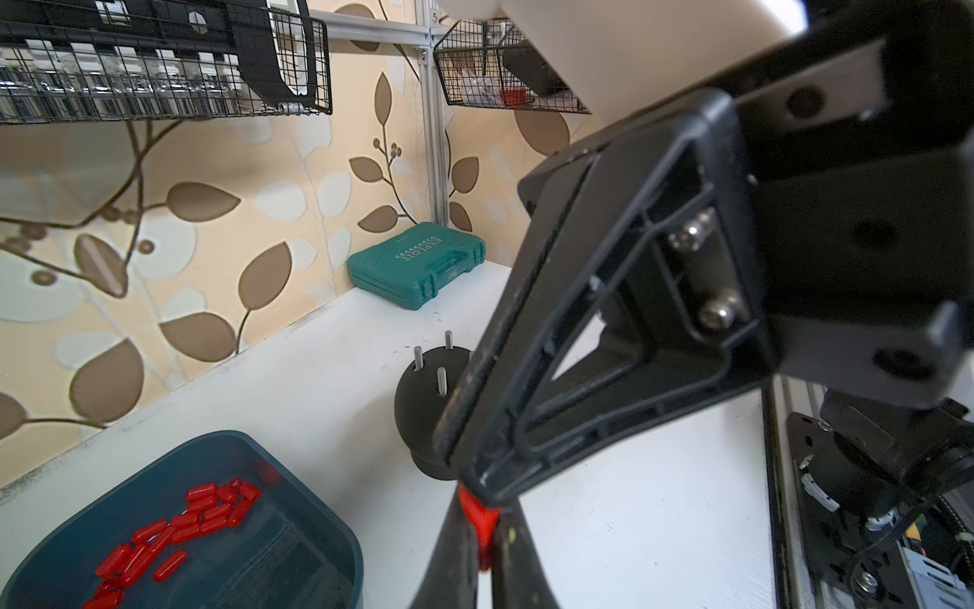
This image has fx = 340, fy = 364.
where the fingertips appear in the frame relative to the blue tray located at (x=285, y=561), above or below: Above
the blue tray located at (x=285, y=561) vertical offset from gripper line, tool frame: Down 24.7 centimetres
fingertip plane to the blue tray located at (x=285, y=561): 11.3 centimetres
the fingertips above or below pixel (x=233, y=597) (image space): Above
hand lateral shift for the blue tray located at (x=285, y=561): Left 18.3 centimetres
